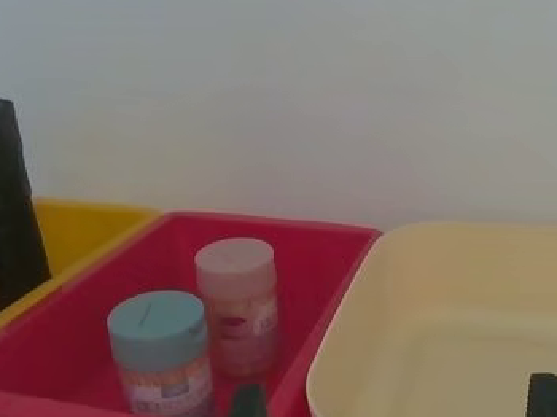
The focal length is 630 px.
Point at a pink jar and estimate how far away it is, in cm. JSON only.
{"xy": [234, 268], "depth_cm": 37.3}
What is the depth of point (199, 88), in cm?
51.6
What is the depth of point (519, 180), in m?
0.492
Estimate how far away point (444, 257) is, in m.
0.456
